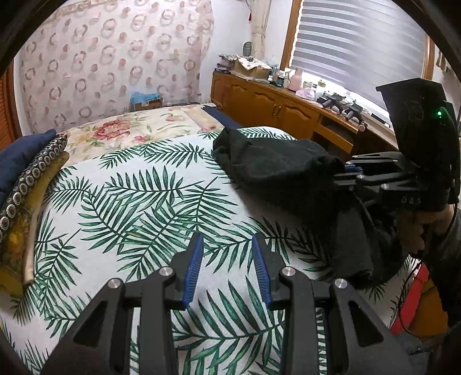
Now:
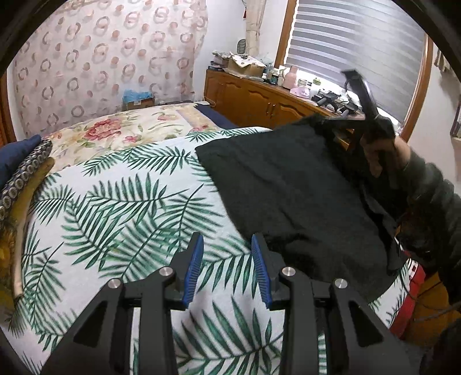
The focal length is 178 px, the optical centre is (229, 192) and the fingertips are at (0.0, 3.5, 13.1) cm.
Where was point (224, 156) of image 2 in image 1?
[237, 151]
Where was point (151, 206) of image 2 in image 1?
[169, 195]
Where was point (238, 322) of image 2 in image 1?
[252, 301]
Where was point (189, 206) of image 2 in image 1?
[204, 196]
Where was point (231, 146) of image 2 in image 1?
[244, 142]
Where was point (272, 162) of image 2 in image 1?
[282, 158]
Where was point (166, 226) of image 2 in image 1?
[184, 213]
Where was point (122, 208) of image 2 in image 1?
[141, 197]
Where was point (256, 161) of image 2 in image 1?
[268, 156]
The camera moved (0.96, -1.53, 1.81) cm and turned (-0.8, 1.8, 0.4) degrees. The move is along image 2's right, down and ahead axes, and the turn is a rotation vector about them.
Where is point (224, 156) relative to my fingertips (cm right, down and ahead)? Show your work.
Same point in image 1: (237, 151)
Lens distortion: small
Corrected for the turn = (237, 151) rotated by (0.8, -1.8, -0.4) degrees = (231, 148)
Disparity in y = 148 - 156 = -8 px, too small to triangulate
Estimated depth: about 28.2 cm
Right of the camera = (x - centre x) * depth / focal length = (224 - 229) * 28.2 / 178 = -0.8 cm
Down from the camera = (y - centre y) * depth / focal length = (156 - 192) * 28.2 / 178 = -5.7 cm
From the fingertips = (right, down, depth) - fingertips = (-0.8, -5.7, 28.2) - (0.0, 3.5, 13.1) = (-0.8, -9.2, 15.1) cm
Between the fingers? no
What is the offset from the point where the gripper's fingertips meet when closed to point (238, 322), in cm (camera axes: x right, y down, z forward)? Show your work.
Same point in image 1: (252, 301)
Lens distortion: too large to triangulate
Estimated depth: about 12.4 cm
Right of the camera: about 0.8 cm
Down from the camera: about 11.3 cm
From the fingertips = (right, down, depth) - fingertips = (0.8, 11.3, 12.4) - (0.0, 3.5, 13.1) = (0.8, 7.8, -0.7) cm
Between the fingers? no
